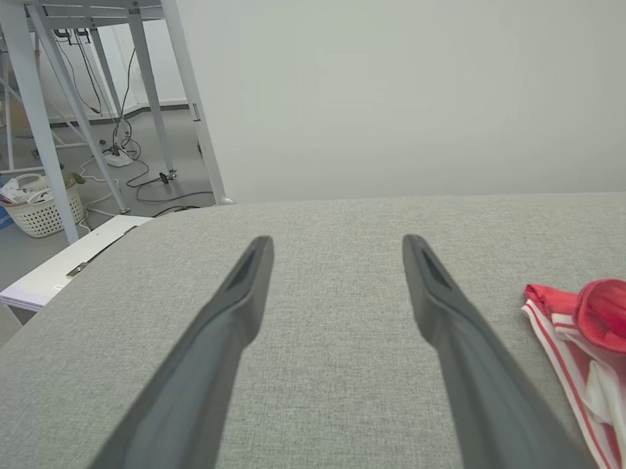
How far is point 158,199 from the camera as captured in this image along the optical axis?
1.421 meters

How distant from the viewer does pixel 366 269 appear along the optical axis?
310 mm

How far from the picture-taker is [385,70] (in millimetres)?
554

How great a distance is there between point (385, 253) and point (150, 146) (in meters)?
2.169

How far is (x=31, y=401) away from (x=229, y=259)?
0.193m

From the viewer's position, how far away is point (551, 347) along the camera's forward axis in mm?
218

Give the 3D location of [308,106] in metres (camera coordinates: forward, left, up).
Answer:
(0.613, 0.009, 0.246)

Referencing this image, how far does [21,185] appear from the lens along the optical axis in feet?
4.165

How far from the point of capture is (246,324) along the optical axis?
0.266 ft

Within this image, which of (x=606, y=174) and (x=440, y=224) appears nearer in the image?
(x=440, y=224)

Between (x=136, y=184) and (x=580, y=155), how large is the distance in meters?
1.699

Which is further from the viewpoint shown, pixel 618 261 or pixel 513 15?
pixel 513 15

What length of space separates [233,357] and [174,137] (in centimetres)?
238.3

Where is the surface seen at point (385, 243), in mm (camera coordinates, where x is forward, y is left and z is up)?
(343, -76, -9)

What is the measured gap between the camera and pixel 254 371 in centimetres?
23.8

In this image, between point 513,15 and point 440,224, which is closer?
point 440,224

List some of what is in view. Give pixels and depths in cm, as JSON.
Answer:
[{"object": "white basket", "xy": [41, 207], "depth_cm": 119.2}]

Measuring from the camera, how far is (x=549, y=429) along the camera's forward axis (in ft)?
0.180
